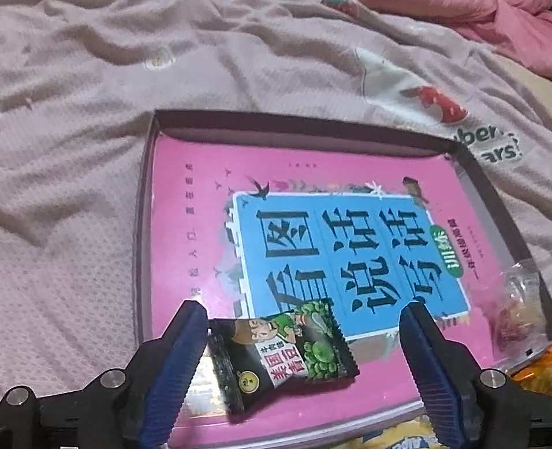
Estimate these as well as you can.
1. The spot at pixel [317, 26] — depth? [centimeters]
42 centimeters
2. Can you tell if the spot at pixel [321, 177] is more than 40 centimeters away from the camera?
no
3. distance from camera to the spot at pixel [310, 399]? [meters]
0.18 meters
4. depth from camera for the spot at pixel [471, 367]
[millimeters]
77 millimeters
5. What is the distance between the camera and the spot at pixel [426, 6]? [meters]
0.64 meters
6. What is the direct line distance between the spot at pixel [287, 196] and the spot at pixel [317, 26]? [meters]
0.29 meters
